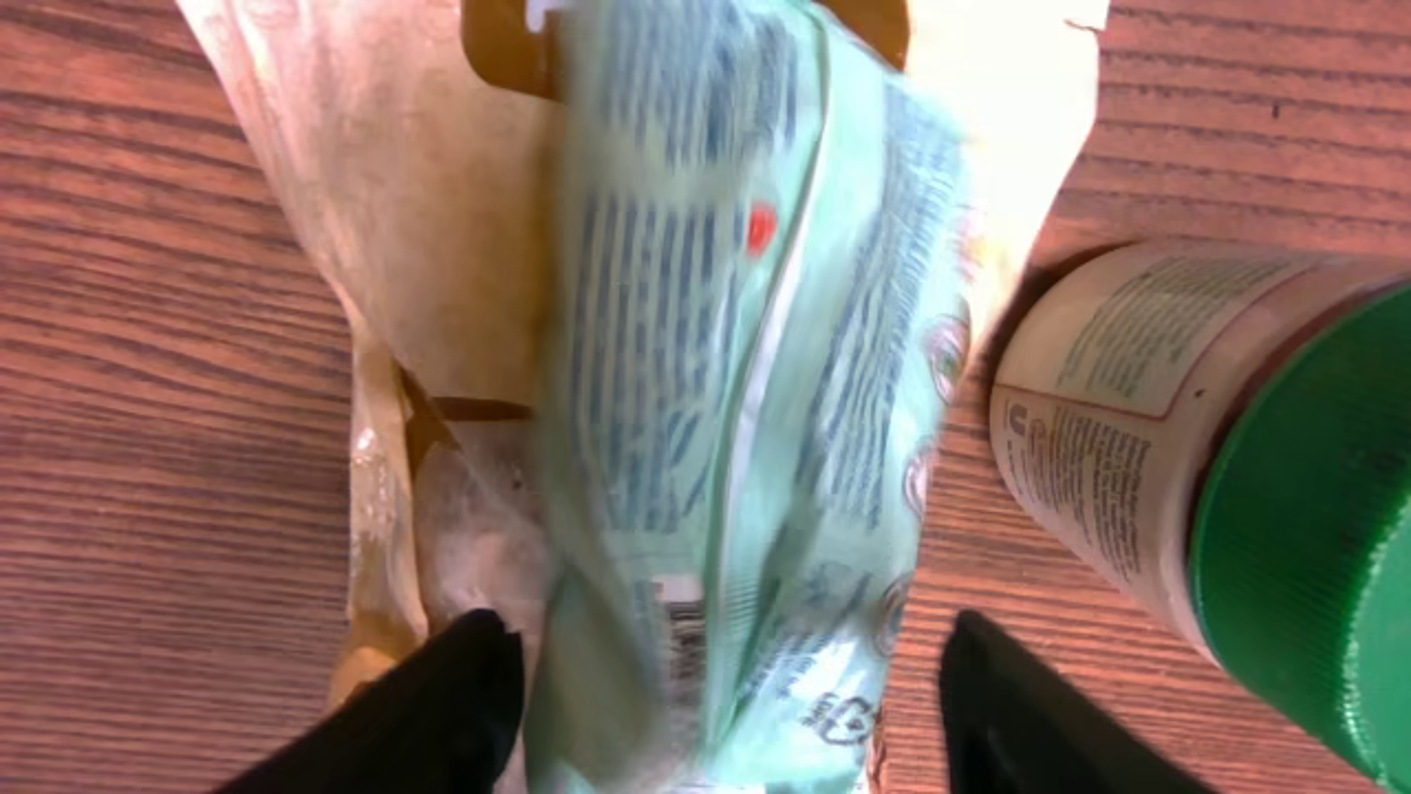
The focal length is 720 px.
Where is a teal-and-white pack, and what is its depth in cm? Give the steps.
Location: (761, 279)
Endpoints: (548, 390), (942, 407)
Size in pixels = √((942 − 548)² + (407 − 390)²) = 394 px
True size ≈ 5.6 cm
Depth = focal length × true size ÷ size in pixels = 720 × 5.6 ÷ 394 = 10.2 cm
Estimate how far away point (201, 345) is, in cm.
13.6
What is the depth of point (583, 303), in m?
0.092
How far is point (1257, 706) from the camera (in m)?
0.187
